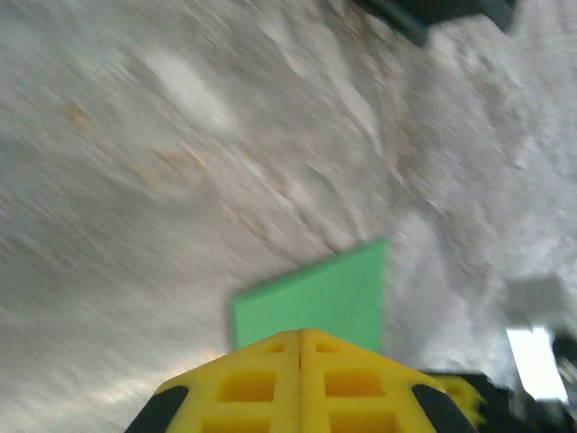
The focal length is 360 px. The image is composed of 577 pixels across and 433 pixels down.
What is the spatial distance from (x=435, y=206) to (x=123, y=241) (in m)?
0.183

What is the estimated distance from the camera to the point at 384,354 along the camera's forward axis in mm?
216

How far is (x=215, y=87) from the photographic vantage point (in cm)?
11.3

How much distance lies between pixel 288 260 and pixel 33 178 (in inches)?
3.61

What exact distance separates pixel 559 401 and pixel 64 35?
0.681 feet

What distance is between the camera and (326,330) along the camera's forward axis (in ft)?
0.571

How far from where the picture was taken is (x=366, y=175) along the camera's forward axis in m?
0.171

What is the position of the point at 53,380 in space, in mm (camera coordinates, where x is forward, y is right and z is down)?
(98, -67, 46)

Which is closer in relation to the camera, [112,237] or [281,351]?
[281,351]

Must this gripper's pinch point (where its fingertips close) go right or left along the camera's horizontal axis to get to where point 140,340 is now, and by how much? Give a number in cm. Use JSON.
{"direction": "left", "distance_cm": 5.0}

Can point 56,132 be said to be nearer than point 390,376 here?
No

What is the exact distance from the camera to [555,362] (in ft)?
0.436

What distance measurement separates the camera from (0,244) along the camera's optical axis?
3.33 inches

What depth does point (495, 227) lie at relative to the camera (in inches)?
11.72

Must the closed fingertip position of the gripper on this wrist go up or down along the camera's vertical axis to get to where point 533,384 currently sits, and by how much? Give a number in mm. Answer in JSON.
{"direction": "down", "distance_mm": 33}

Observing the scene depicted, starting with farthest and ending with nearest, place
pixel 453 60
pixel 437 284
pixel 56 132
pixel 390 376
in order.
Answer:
pixel 437 284 → pixel 453 60 → pixel 56 132 → pixel 390 376

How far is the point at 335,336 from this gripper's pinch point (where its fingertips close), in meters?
0.093

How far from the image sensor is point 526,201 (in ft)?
1.118

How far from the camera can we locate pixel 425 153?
0.203 m

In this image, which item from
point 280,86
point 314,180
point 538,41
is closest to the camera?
point 280,86

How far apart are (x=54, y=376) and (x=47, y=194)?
0.051 m

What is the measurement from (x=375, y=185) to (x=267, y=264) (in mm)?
72

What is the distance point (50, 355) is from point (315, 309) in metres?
0.104

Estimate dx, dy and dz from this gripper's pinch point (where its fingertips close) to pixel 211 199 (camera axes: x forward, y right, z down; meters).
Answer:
(0.026, -0.029, -0.041)

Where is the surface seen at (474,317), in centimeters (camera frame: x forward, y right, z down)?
(30.8, 15.9, 8.8)

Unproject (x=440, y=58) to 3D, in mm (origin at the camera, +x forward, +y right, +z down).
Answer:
(194, 81, -88)
